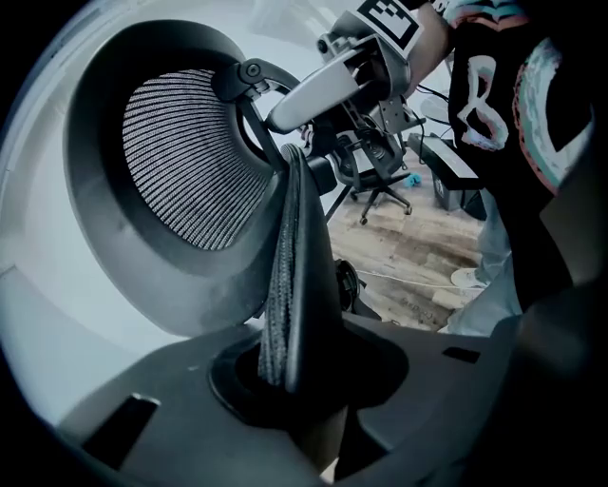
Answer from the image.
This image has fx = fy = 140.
1. how far between point x=368, y=238 and point x=352, y=243
[A] 27.1 centimetres
[B] 3.1 centimetres
[C] 13.2 centimetres
[D] 6.4 centimetres
[C] 13.2 centimetres
2. Checking: how far is point x=383, y=168 from point x=402, y=258?
[A] 41.0 centimetres
[B] 59.0 centimetres
[B] 59.0 centimetres
3. Compute the depth of point x=339, y=229 in camera coordinates.
[A] 207.7 centimetres
[B] 324.4 centimetres
[C] 133.0 centimetres
[D] 85.2 centimetres
[C] 133.0 centimetres
